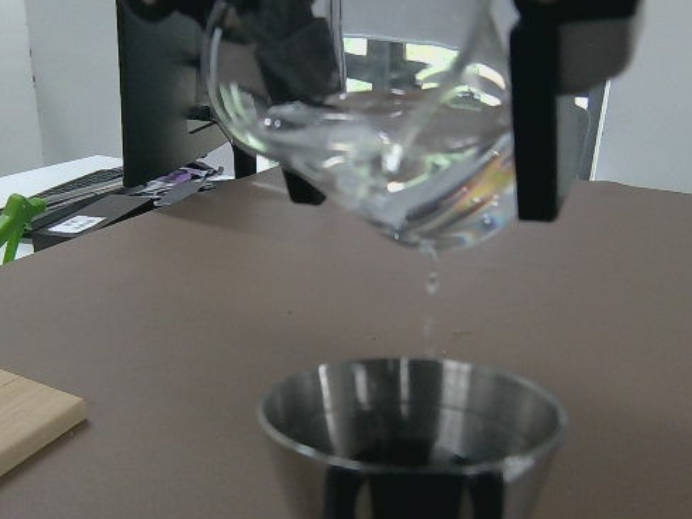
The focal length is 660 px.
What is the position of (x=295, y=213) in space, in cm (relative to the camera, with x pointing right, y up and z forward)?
(-7.5, 6.8, 97.4)

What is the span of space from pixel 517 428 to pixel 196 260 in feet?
2.284

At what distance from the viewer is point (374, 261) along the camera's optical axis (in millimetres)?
795

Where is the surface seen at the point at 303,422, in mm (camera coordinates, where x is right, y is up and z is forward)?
(-7, -29, 115)

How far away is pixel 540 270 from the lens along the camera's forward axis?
79.0 cm

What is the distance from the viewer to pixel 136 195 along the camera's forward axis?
1.188 metres

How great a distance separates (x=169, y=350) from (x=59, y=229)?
497 millimetres

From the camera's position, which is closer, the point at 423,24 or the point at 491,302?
the point at 423,24

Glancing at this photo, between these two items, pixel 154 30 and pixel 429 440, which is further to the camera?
pixel 154 30

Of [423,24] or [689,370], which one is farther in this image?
[689,370]

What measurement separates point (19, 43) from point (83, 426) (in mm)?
2103

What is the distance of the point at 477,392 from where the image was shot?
0.121 m

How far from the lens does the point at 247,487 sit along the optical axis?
41.1 centimetres

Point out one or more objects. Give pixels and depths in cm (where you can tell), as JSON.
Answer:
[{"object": "small clear glass cup", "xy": [368, 162]}, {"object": "drop", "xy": [431, 282], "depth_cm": 73.6}]

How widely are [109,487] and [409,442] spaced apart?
0.340m

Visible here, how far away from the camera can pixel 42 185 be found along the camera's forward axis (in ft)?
4.722

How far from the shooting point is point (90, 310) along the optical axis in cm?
63.9

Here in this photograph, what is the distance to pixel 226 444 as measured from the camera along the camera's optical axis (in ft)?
1.475
